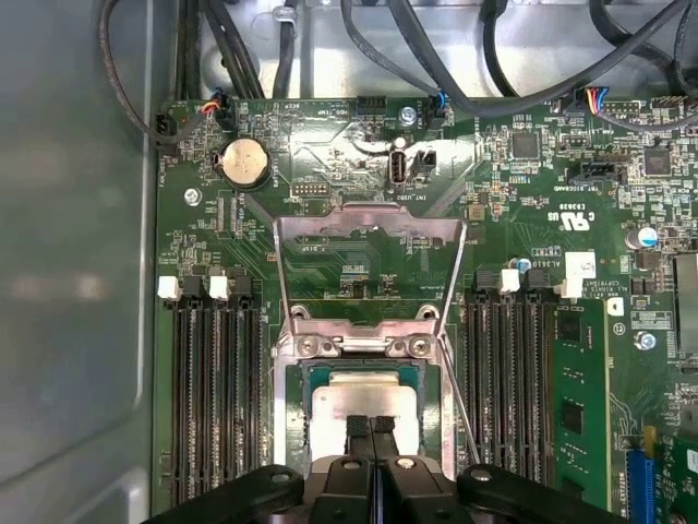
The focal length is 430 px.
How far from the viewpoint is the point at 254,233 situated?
18.8 centimetres

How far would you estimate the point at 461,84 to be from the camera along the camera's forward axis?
0.670ft

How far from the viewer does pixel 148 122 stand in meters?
0.184

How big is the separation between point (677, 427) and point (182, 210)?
0.231 meters

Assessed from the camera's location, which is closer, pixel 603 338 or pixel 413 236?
pixel 603 338

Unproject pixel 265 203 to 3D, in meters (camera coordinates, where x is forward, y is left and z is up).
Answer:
(0.189, 0.035, 0.028)

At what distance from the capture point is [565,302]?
169mm

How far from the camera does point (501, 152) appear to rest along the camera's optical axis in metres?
0.189

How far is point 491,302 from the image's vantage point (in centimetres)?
18.1

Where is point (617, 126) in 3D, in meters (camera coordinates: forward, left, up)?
(0.189, -0.120, 0.062)

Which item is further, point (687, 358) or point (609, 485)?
point (687, 358)

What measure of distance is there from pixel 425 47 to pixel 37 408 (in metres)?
0.163

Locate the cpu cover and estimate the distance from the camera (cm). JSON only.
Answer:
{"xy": [368, 226], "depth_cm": 18.4}

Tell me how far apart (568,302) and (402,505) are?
0.368 ft

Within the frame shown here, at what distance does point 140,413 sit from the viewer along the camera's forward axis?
178 mm

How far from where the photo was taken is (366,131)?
7.49 inches

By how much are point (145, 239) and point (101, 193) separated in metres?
0.034

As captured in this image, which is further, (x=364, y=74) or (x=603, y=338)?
(x=364, y=74)
